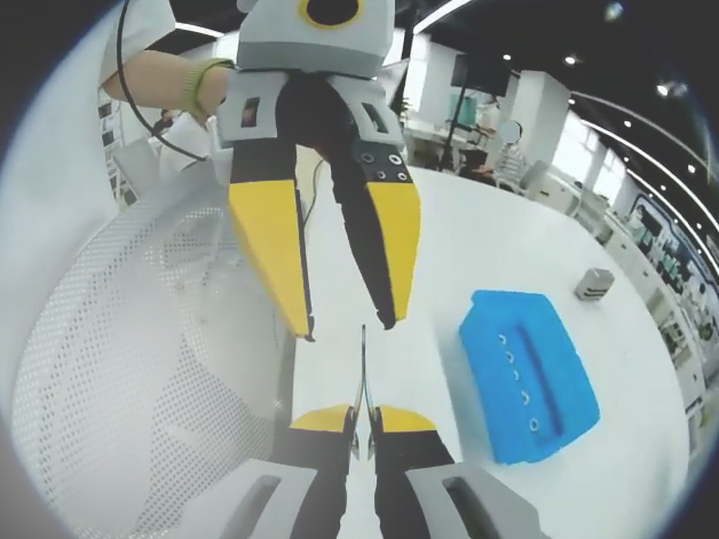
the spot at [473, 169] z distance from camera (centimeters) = 197.6
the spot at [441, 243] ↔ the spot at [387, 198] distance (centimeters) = 31.8
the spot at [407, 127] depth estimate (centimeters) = 177.5
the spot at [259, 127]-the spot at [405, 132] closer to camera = spot at [259, 127]
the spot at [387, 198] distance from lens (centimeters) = 7.4
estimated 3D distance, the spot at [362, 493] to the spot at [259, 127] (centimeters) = 21.5
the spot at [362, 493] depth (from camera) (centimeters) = 11.5
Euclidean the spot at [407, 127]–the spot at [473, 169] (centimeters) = 74.4
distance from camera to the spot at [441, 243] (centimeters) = 36.8
